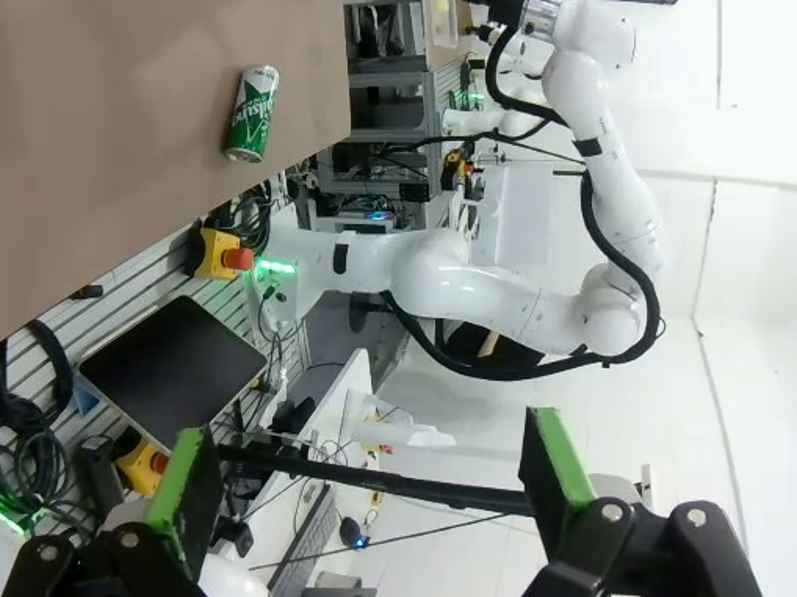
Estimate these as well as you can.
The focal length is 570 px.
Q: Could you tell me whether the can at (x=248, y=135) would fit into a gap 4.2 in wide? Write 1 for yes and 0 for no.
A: 1
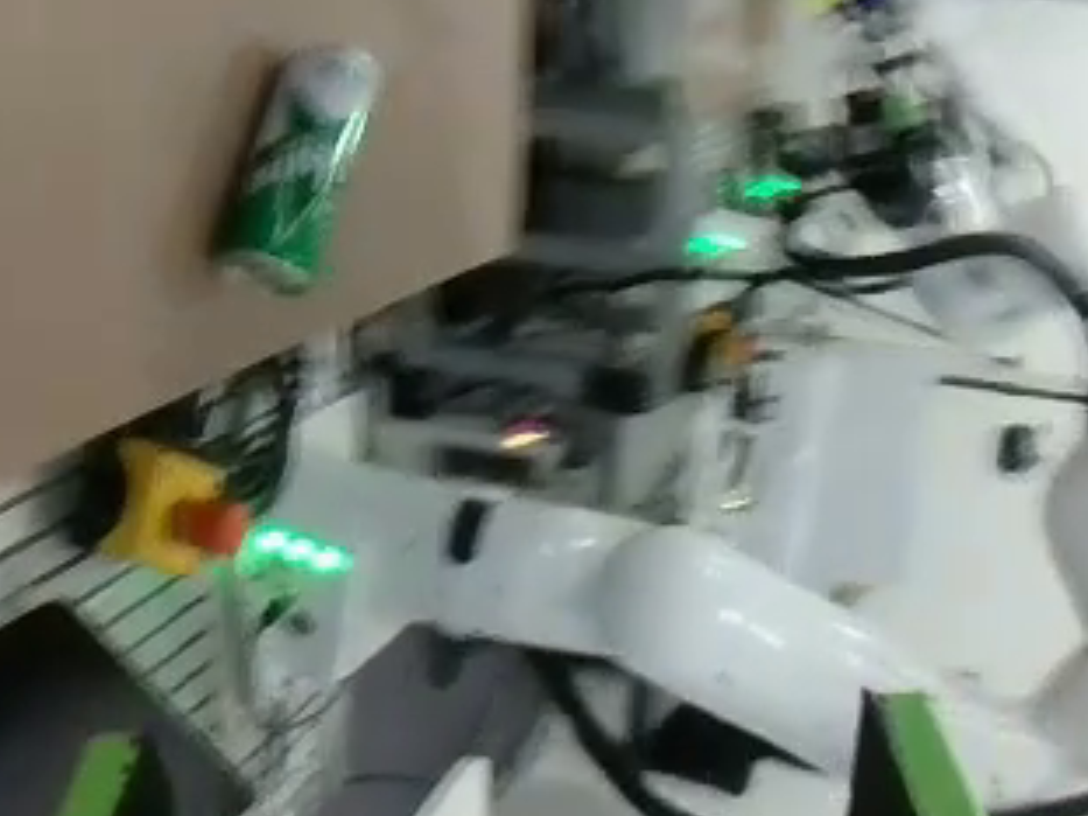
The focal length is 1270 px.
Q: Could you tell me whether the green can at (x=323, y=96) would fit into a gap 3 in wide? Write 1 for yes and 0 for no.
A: 1
